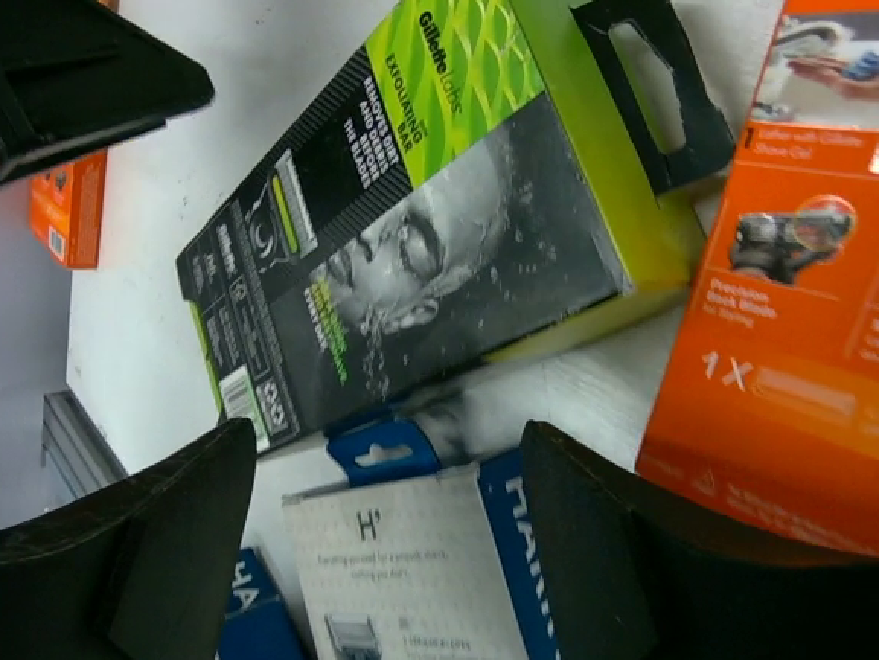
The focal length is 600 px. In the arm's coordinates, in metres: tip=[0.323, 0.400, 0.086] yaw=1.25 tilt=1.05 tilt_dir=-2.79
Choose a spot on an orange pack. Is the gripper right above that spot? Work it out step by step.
Orange pack: pixel (762, 433)
Going straight down, the gripper lands at: (540, 387)
Gap right in the image ≈ 0.072 m
Gap up in the image ≈ 0.003 m
Image right, in the arm's axes = (cos(yaw), sin(yaw)) = (cos(1.25), sin(1.25)) = (0.315, 0.949)
Image up, in the arm's axes = (-sin(yaw), cos(yaw)) = (-0.949, 0.315)
Move = gap right * image right + gap up * image up = 0.072 * (0.315, 0.949) + 0.003 * (-0.949, 0.315) = (0.020, 0.069) m
Target = tip + move = (0.323, 0.400) + (0.020, 0.069) = (0.343, 0.469) m
Distance to move = sqrt(0.020^2 + 0.069^2) = 0.072 m
Lined up (within 0.02 m)? 0.072 >= 0.02, so no
